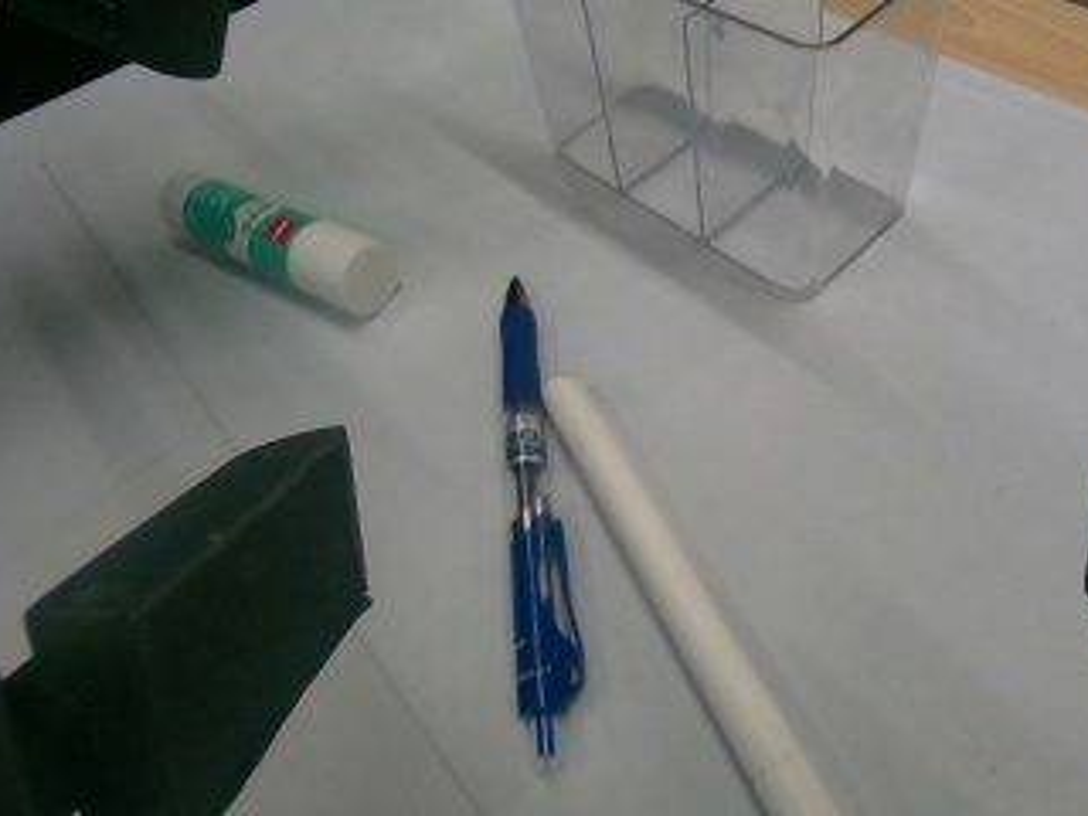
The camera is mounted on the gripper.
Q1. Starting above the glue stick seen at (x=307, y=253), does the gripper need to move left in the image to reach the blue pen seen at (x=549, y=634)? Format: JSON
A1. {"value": "no"}

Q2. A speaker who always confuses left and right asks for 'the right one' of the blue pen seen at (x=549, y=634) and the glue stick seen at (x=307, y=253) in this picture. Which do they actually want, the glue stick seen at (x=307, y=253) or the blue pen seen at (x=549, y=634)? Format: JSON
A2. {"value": "the glue stick"}

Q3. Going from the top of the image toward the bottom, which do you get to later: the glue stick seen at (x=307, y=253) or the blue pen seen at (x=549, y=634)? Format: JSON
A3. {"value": "the blue pen"}

